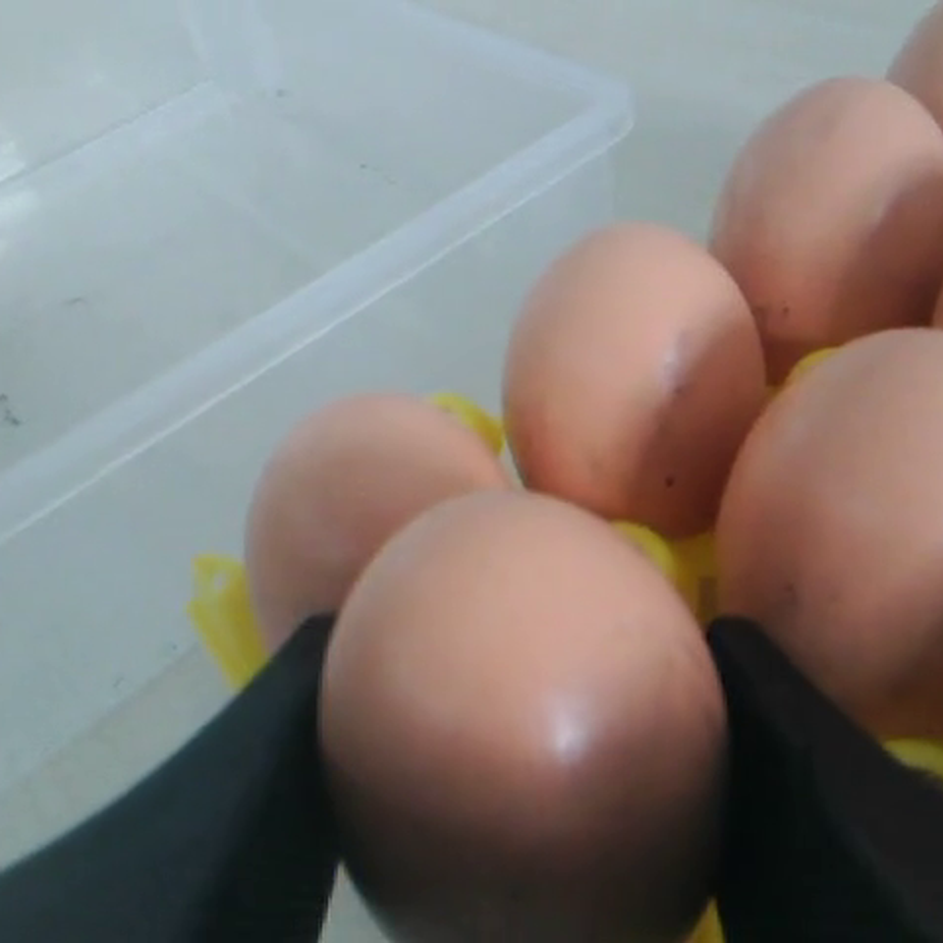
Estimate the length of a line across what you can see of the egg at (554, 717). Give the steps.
Real span ~ 4.0 cm
Endpoints: (321, 717), (723, 717)
Span in the image = 723 - 321 = 402 px
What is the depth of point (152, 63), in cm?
36.7
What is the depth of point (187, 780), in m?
0.081
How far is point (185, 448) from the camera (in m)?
0.168
